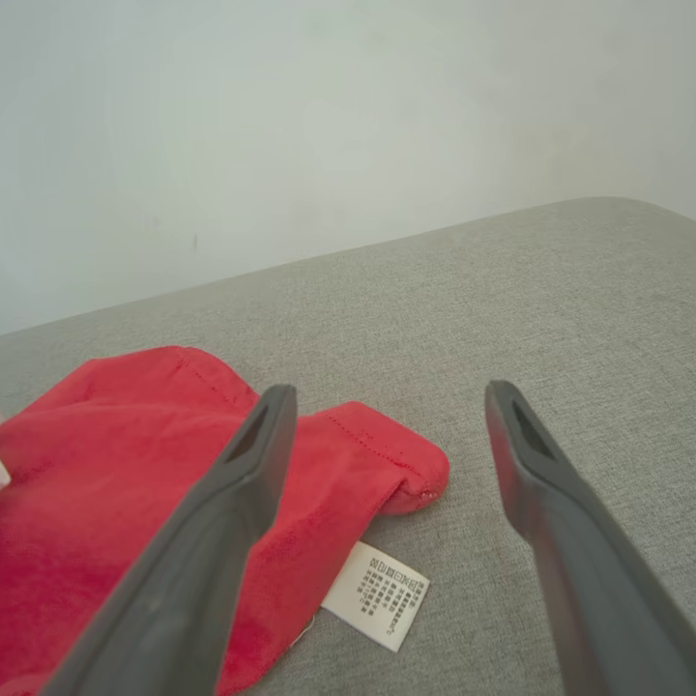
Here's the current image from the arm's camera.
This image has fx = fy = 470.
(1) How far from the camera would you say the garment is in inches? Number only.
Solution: 7.5
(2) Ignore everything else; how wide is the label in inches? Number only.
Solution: 1.3
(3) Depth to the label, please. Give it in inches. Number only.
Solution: 6.7
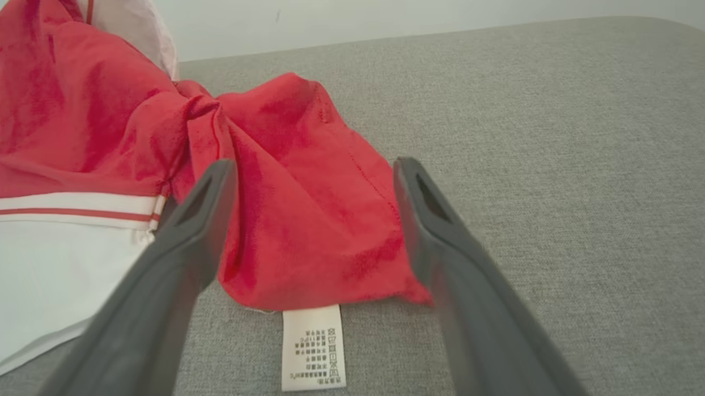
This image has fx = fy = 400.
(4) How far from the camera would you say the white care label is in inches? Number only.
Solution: 6.7
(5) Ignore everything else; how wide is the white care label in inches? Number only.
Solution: 1.0
